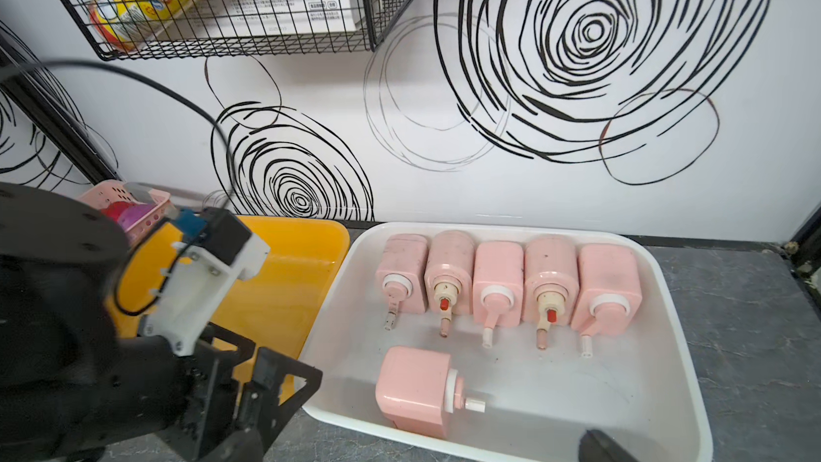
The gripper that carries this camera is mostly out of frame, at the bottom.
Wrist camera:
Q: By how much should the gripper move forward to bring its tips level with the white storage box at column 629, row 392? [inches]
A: 7.1 in
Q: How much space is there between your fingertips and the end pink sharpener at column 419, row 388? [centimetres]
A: 20.3 cm
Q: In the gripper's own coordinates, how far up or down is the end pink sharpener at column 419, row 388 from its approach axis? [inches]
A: 5.4 in down
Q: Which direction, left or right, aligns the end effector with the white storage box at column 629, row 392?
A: right
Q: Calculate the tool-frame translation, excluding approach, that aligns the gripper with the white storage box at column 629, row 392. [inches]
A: 8.4 in right, then 6.8 in down
